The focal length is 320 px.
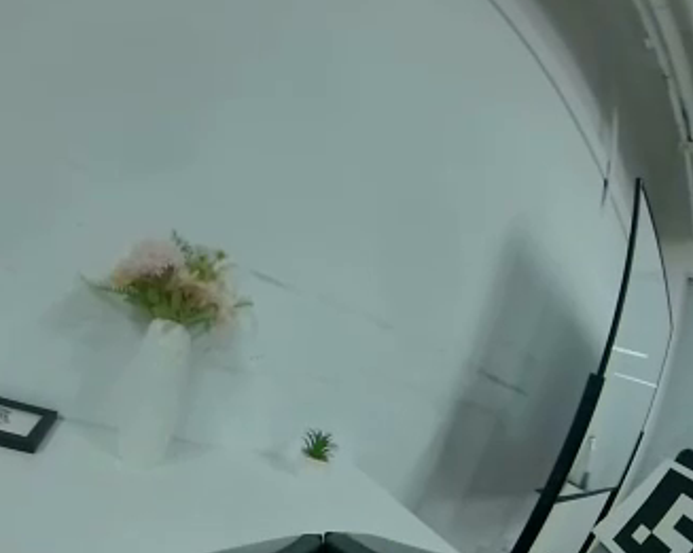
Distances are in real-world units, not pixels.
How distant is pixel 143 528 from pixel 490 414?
3.235ft

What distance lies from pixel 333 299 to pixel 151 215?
1.112 feet

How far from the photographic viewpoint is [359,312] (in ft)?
2.07

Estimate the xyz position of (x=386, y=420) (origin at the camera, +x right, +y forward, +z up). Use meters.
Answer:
(0.097, 0.677, -0.327)

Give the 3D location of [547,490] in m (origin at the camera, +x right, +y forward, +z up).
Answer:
(0.502, 0.582, -0.480)

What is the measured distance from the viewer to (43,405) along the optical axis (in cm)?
33.5

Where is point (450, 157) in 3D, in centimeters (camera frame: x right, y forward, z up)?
(24.5, 77.1, 29.1)

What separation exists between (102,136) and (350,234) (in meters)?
0.44

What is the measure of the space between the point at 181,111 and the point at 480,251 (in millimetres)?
728

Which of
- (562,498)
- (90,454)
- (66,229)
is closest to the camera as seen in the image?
(90,454)

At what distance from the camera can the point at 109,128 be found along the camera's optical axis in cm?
40.6

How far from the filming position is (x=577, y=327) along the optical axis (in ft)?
4.09

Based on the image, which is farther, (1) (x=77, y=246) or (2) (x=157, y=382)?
(1) (x=77, y=246)

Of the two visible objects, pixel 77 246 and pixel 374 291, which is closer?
pixel 77 246

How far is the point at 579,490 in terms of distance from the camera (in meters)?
0.61

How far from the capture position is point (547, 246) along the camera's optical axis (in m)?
1.05

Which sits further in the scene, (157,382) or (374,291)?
(374,291)

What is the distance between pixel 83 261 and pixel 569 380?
1.72 metres

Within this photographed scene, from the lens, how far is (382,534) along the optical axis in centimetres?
37.1

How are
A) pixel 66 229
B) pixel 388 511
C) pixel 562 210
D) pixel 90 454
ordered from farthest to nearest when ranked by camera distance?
pixel 562 210, pixel 388 511, pixel 66 229, pixel 90 454

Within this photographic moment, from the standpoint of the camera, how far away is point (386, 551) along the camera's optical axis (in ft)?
0.23

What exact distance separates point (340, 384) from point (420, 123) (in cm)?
59.8

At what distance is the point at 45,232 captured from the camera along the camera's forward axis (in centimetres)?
35.8
